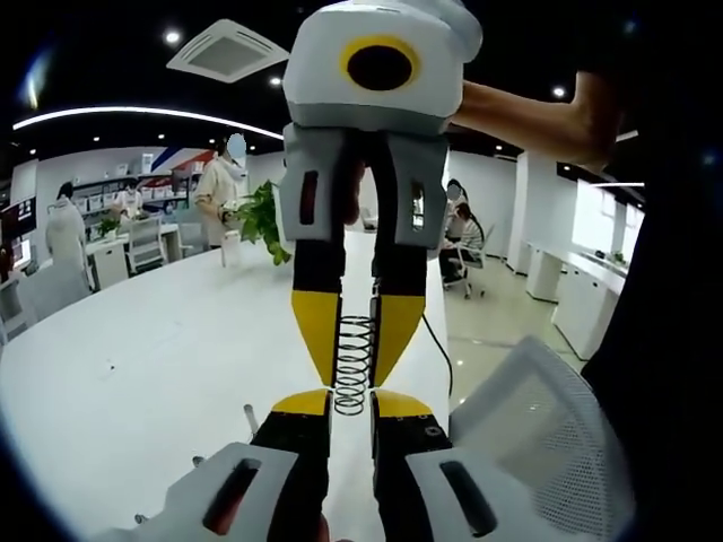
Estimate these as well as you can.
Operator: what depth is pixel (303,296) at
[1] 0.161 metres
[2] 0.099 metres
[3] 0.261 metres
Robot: [2]
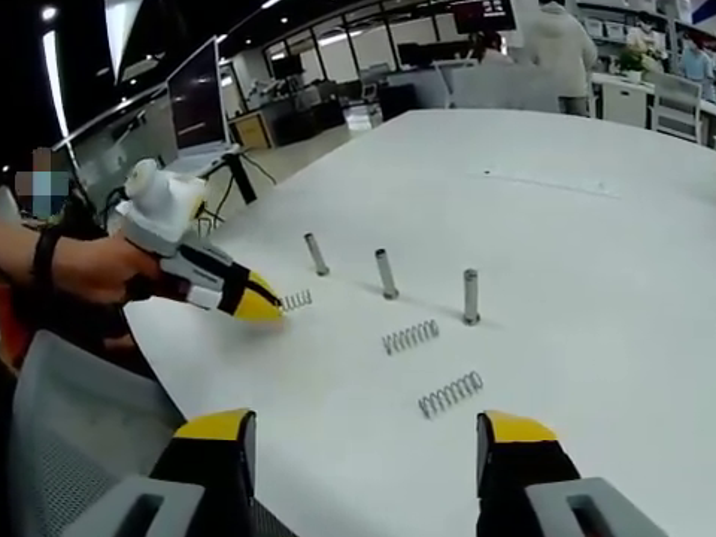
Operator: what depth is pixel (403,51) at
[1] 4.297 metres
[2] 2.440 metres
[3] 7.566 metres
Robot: [1]
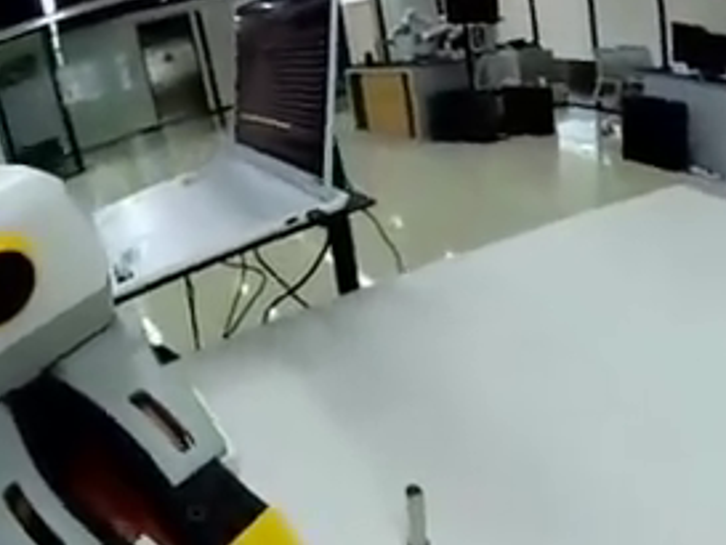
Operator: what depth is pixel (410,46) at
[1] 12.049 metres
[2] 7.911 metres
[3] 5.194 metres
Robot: [3]
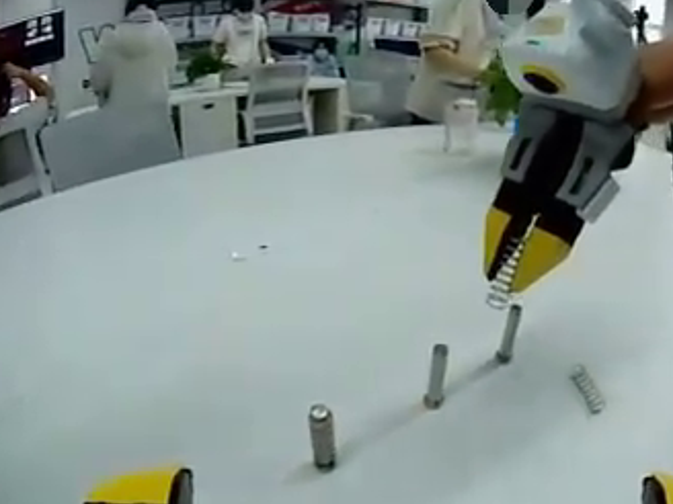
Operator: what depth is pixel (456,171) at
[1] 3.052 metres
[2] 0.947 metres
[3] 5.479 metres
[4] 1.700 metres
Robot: [2]
